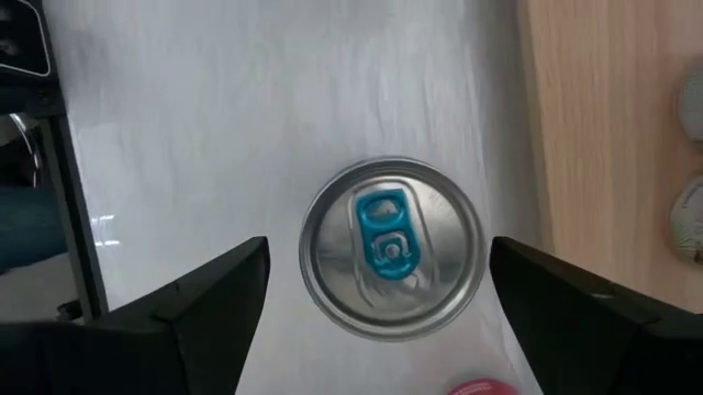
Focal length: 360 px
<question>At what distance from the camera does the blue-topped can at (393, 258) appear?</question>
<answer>Roughly 10 cm from the viewpoint.</answer>
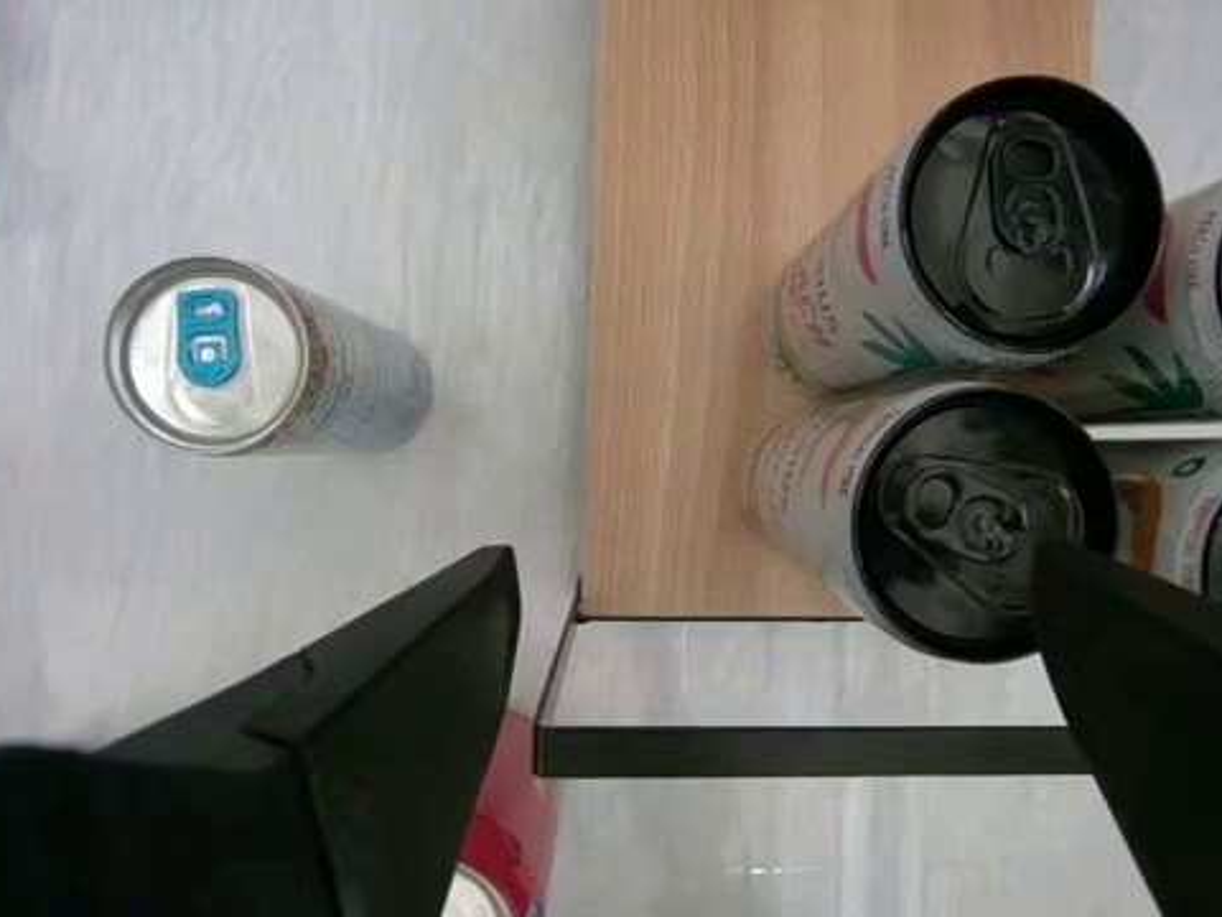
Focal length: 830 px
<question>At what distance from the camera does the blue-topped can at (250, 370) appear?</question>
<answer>Roughly 21 cm from the viewpoint.</answer>
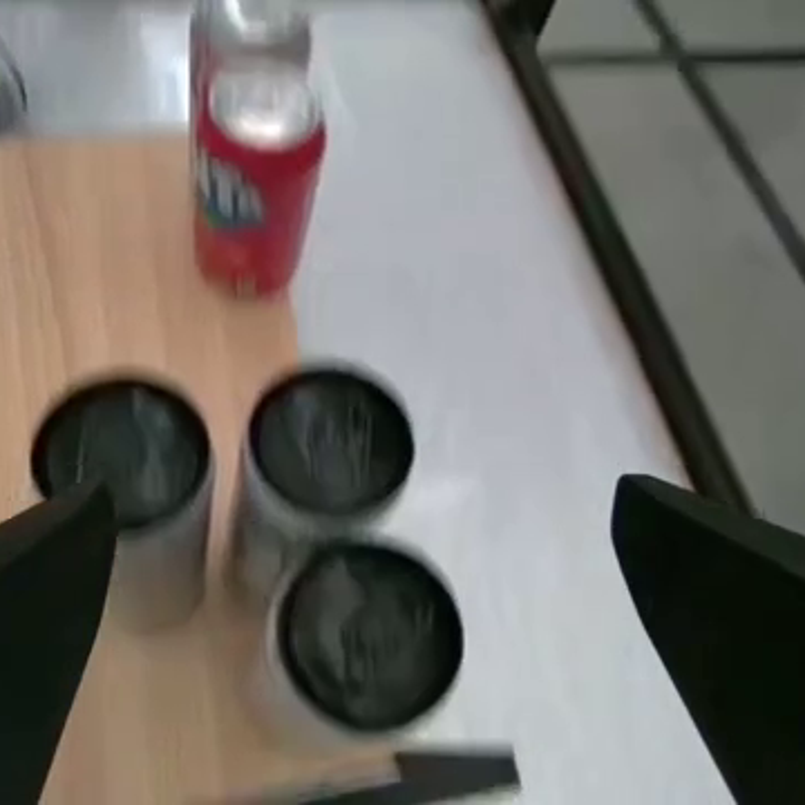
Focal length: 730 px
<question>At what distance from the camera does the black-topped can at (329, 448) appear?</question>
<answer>Roughly 23 cm from the viewpoint.</answer>
